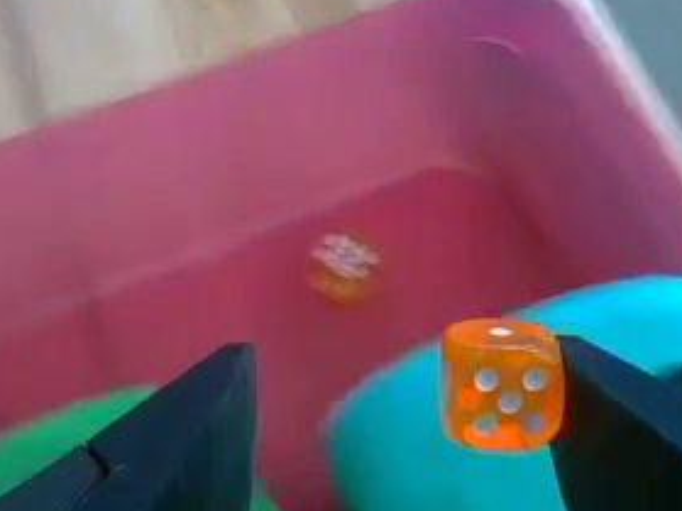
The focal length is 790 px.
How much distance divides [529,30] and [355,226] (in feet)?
0.229

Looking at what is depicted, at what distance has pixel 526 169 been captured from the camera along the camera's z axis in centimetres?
22.3

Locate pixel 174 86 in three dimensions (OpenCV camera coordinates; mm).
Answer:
(-34, -34, 163)

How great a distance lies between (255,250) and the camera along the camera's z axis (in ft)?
0.722

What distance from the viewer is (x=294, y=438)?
7.91 inches

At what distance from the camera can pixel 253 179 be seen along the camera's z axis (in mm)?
202

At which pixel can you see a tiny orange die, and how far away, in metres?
(499, 385), 0.099 metres

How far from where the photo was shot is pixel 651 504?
0.255 feet

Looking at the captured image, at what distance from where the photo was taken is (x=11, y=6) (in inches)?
9.95

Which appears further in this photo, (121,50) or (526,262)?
(121,50)

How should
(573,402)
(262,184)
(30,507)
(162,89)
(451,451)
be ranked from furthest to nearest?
(262,184) → (162,89) → (451,451) → (573,402) → (30,507)

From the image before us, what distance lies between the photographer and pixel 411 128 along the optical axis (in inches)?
8.22

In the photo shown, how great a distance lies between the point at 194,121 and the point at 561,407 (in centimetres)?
10.6

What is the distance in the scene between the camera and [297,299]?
0.706 feet

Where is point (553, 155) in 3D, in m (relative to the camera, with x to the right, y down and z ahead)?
(0.057, -0.027, 0.213)

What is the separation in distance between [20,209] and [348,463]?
0.093 m

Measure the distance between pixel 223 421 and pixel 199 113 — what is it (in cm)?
9.9

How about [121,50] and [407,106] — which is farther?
[121,50]
